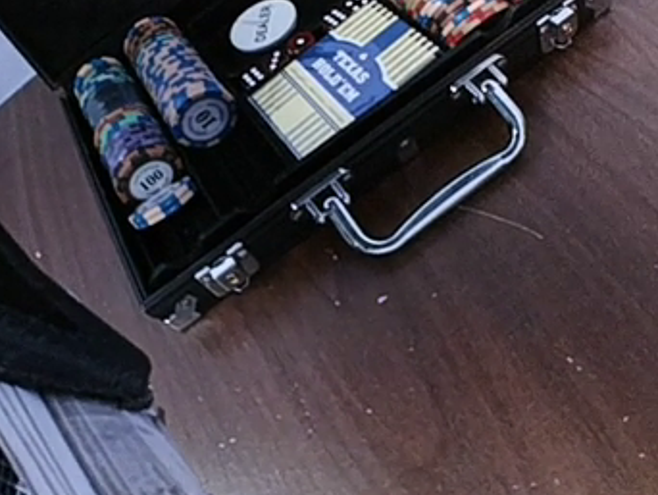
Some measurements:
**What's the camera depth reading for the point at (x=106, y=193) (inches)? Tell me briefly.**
The point at (x=106, y=193) sits about 13.8 inches away.

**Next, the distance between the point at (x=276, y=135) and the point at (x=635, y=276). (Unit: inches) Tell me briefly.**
Just about 7.4 inches.

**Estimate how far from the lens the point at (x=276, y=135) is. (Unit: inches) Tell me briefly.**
The camera is 13.1 inches from the point at (x=276, y=135).

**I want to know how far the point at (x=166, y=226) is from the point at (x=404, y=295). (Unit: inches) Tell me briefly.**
About 5.3 inches.

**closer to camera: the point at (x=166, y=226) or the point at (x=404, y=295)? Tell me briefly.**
Should be the point at (x=404, y=295).

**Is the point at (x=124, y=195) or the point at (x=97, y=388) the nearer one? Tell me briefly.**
The point at (x=97, y=388) is nearer.

